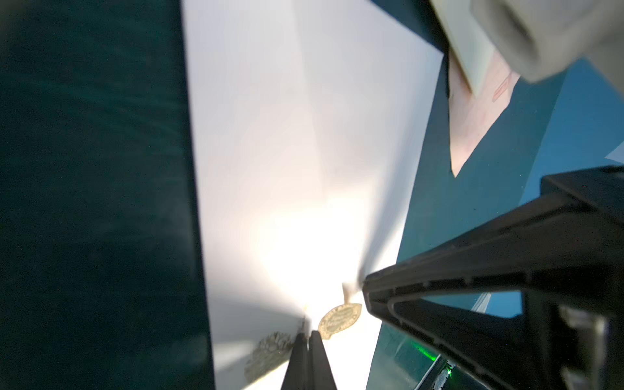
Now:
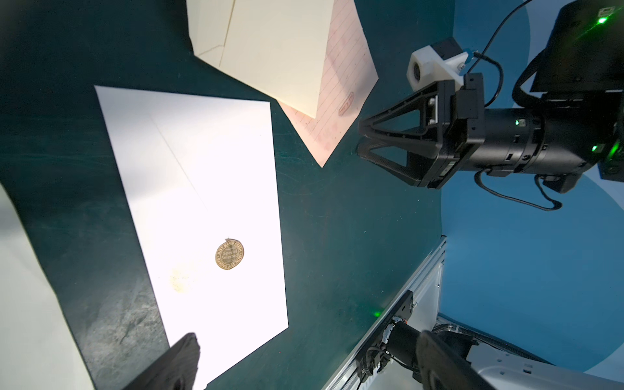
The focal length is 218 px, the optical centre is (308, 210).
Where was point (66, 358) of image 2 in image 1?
out of view
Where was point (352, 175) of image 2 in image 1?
[473, 192]
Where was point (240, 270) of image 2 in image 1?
[345, 335]
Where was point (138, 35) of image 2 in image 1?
out of view
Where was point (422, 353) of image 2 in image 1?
on the gripper
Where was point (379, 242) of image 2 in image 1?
hidden
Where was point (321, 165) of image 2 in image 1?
[455, 174]
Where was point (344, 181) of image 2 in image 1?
[465, 198]
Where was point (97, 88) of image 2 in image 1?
out of view
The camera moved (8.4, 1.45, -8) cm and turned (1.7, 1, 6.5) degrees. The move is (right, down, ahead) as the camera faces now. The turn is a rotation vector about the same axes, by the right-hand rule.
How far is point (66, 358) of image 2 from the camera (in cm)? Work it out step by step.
Same point in image 1: out of view, so can't triangulate
Estimated depth ≈ 12.9 cm
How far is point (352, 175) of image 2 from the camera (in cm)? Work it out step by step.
Same point in image 1: (473, 192)
Lens distortion: small
Without the rotation = (473, 192) rotated by (-1.7, -1, -6.5) degrees = (464, 181)
Disparity in x = 464 − 352 = 112 px
Pixels from centre = 464 − 308 = 156 px
Depth = (focal length × move right − pixels from centre × move ahead) ÷ disparity = (218 × 8.4 − 156 × (-8)) ÷ 112 = (1831.2 − (-1248)) ÷ 112 = 3079.2 ÷ 112 = 27.5 cm
